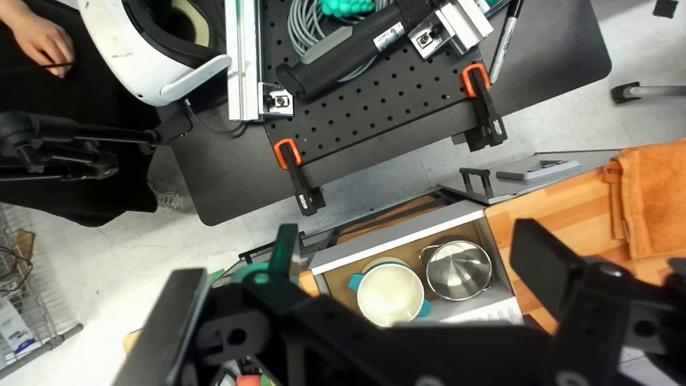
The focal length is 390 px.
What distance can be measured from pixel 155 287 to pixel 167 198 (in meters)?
0.343

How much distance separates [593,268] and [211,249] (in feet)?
4.415

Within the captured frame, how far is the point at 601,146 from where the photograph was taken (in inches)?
48.99

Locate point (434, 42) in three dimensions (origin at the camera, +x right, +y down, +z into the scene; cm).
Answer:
(12.3, -20.2, 52.3)

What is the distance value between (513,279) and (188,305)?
0.705 m

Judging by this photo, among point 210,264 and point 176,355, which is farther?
point 210,264

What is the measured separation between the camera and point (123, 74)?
1.520 feet

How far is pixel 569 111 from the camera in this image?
123.8 cm

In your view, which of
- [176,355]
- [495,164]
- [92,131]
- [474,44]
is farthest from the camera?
[495,164]

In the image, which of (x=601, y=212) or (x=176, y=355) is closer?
(x=176, y=355)

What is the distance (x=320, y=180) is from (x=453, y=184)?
683mm

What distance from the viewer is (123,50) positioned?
0.456 m

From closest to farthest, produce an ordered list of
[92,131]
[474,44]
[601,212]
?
[92,131], [474,44], [601,212]

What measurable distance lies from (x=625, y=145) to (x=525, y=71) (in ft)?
3.113

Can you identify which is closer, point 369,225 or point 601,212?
point 601,212

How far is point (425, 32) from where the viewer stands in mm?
523

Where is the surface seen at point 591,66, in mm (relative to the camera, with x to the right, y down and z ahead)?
(337, -172, 531)

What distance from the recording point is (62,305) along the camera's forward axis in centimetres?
139.5

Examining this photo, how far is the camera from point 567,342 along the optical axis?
0.078 metres

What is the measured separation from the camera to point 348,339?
0.082 metres

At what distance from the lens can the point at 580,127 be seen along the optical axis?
124.1cm

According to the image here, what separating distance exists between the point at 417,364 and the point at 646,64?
60.56 inches

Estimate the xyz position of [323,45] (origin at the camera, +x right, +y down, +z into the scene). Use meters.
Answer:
(-0.024, -0.188, 0.498)
